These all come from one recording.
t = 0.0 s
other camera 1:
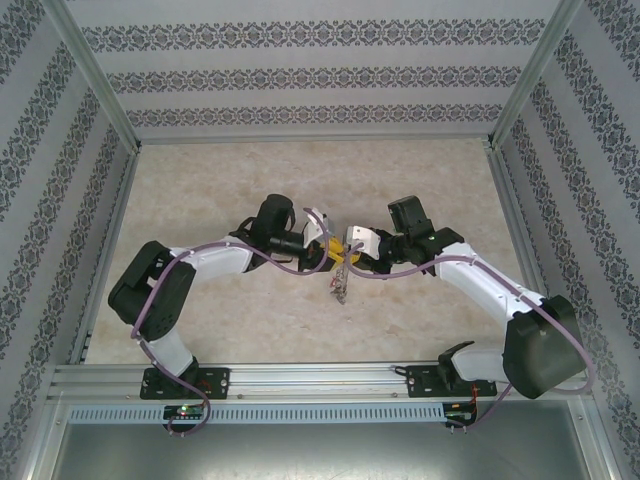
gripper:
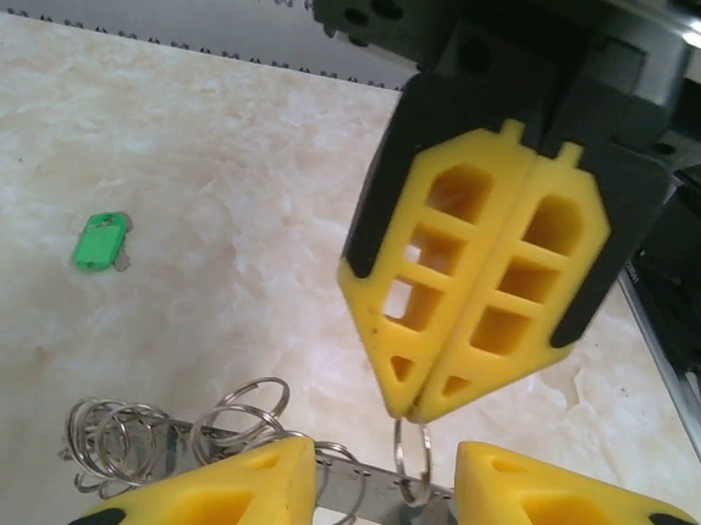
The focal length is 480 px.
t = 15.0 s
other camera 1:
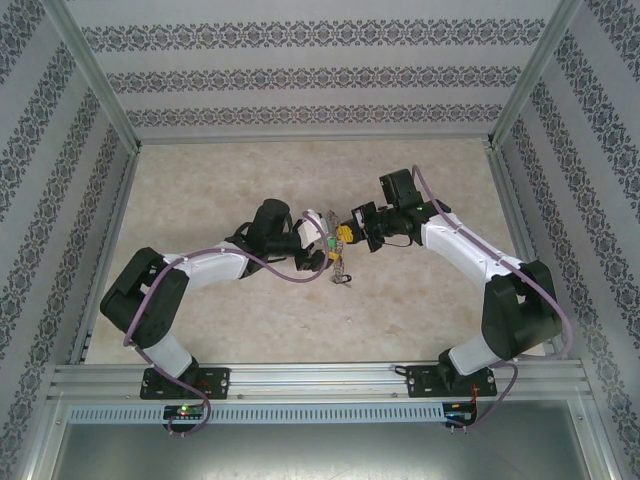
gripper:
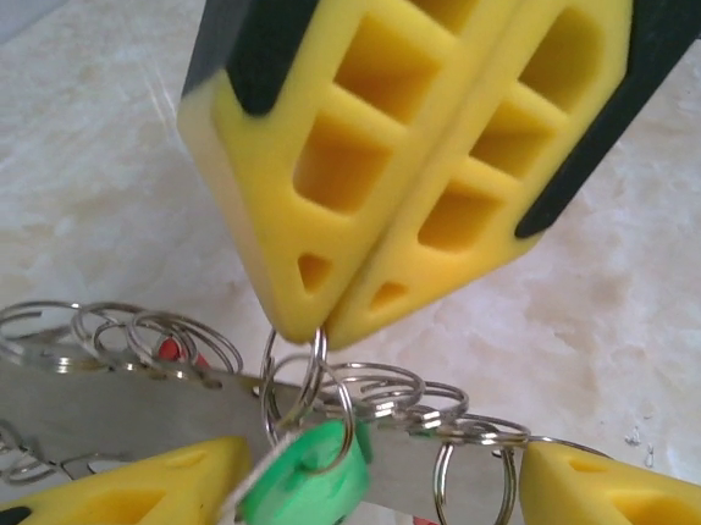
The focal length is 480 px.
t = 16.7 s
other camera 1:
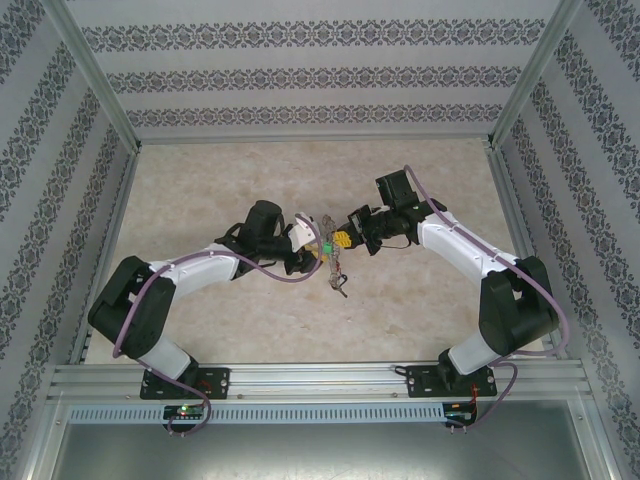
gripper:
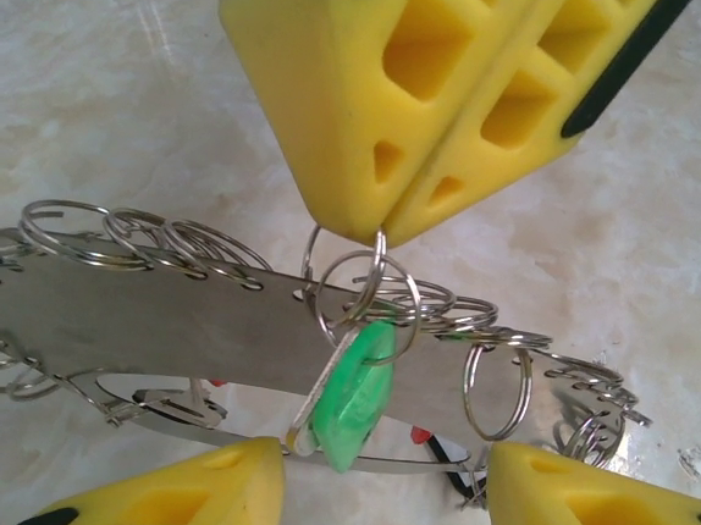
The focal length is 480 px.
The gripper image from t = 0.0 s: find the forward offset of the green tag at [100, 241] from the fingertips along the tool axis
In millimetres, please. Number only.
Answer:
202
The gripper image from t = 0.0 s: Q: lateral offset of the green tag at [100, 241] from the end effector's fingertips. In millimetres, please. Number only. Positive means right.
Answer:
-173
